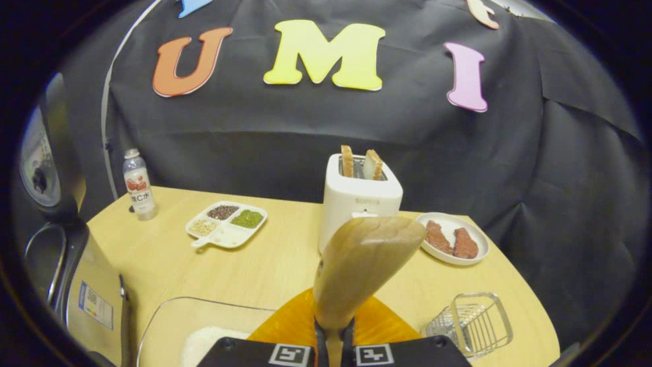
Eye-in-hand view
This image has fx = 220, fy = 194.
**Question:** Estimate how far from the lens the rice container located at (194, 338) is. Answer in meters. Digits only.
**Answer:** 0.152

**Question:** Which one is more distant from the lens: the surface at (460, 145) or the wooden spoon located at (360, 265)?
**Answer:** surface at (460, 145)

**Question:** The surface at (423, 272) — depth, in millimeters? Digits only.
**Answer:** 325

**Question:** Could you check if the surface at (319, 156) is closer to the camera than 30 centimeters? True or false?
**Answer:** false

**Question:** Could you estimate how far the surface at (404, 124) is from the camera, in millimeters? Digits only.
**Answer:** 578

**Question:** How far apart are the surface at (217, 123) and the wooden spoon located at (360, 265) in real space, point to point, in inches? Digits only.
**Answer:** 25.7

